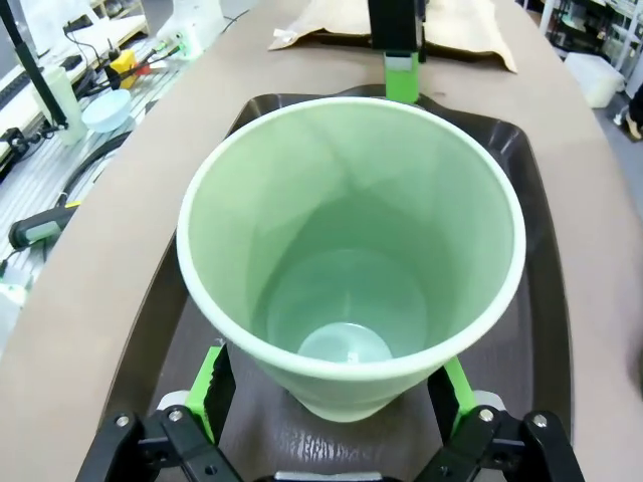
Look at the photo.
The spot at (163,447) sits 3.3in from the camera.
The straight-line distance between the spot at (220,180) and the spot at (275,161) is 0.8in.
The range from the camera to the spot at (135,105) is 26.5in.
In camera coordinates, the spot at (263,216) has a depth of 4.9in.
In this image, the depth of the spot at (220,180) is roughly 4.0in.
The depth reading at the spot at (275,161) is 4.5in.
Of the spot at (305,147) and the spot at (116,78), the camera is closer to the spot at (305,147).
